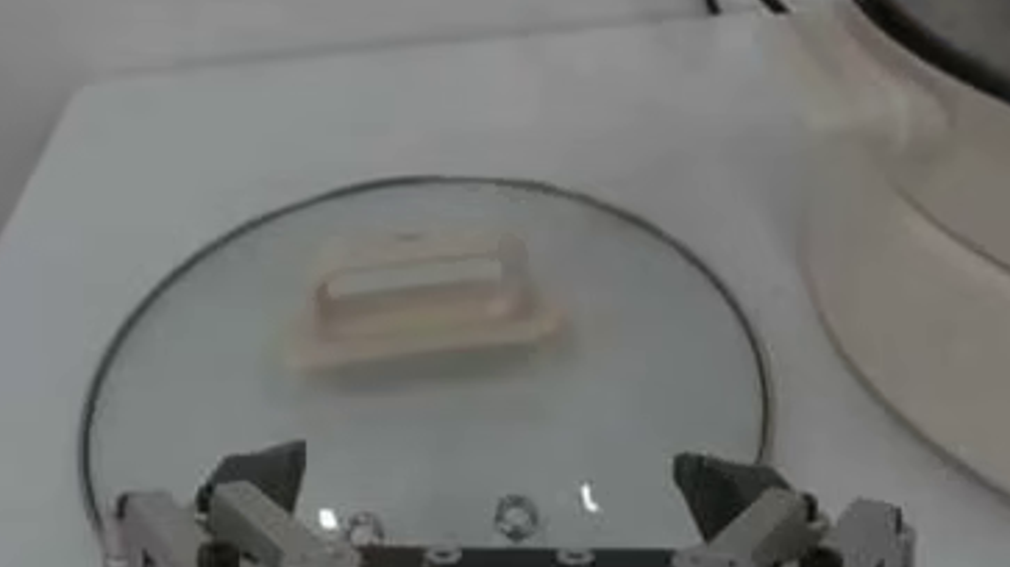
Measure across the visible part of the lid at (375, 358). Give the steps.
Physical size: about 27.4 cm
Opposite edges: (116, 347), (764, 375)
Apparent size = sqrt((764 - 116)^2 + (375 - 347)^2) = 649 px
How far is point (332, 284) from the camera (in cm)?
35.1
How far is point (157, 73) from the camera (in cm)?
61.4
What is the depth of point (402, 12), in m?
0.609
